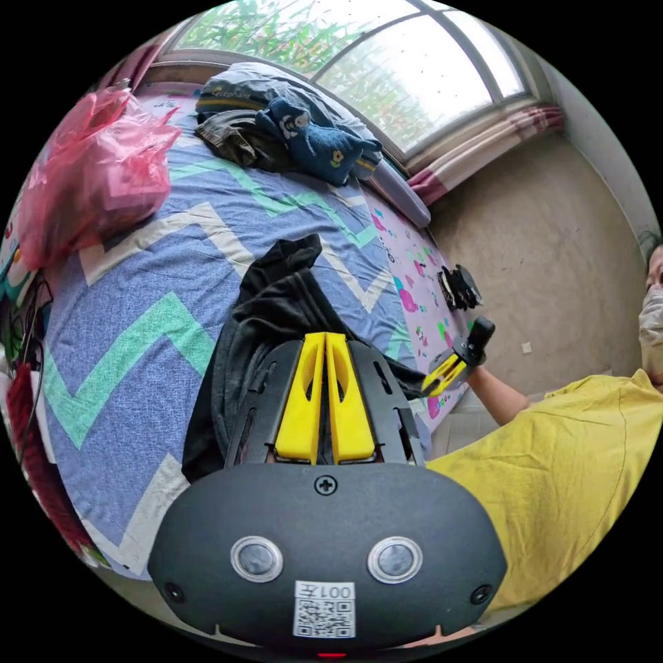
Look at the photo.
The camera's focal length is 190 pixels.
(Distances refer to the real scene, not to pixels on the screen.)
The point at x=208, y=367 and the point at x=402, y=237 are one hundred eighteen centimetres apart.
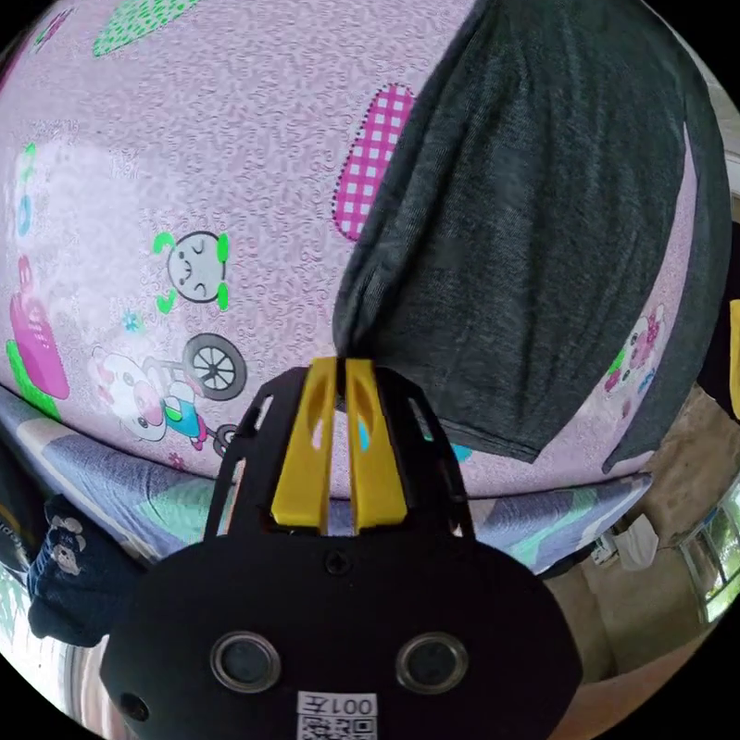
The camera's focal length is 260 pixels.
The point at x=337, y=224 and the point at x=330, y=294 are four centimetres apart.
